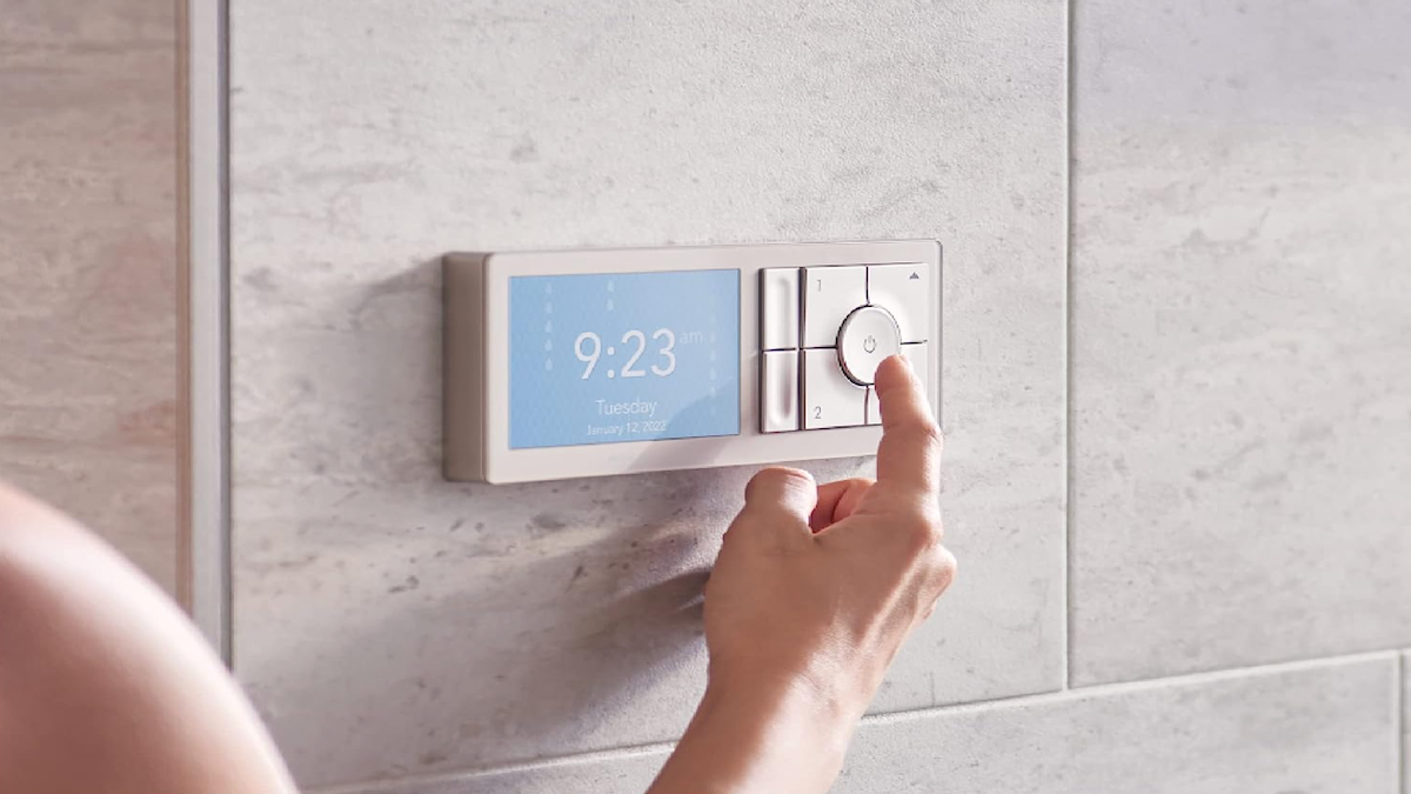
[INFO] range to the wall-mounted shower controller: 0.853 meters.
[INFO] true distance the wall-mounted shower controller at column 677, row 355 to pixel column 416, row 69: 0.129 meters.
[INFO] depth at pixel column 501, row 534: 0.852 meters.
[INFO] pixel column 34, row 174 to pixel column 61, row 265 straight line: 0.029 meters.
